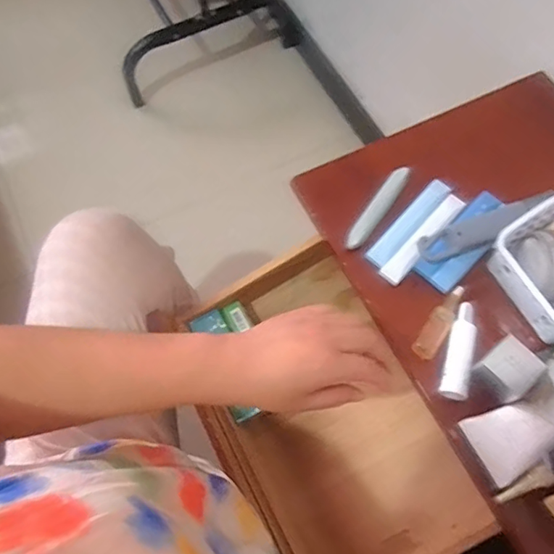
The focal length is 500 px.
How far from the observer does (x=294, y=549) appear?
21.82 inches

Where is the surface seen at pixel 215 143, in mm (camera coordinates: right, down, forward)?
(-169, -365, 1366)

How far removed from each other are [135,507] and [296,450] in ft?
1.014

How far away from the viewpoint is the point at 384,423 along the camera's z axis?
0.583 metres

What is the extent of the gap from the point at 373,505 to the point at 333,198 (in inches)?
13.61

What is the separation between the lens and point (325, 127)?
4.411 ft

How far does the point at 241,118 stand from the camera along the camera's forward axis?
1.362 meters

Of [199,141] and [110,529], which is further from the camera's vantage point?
[199,141]

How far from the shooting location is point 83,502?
0.289 metres

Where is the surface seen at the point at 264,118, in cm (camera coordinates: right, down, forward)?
(-3.4, -42.7, 135.0)

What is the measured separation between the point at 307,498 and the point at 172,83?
41.55 inches

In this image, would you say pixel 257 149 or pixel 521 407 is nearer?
pixel 521 407

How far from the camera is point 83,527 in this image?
274 millimetres

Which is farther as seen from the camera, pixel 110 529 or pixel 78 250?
pixel 78 250

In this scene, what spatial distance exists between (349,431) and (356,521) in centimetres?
9.5

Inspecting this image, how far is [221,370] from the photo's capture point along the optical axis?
39.6 centimetres

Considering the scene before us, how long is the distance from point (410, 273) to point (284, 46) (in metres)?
0.939

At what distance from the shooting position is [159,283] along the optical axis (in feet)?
2.010

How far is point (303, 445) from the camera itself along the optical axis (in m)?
0.595

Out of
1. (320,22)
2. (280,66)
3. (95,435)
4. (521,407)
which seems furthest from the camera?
(280,66)

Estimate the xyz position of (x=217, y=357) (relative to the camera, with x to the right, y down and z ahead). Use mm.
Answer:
(-47, 64, 396)

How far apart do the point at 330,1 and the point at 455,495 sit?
41.93 inches

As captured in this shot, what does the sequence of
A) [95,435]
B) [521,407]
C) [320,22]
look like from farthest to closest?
[320,22] → [95,435] → [521,407]
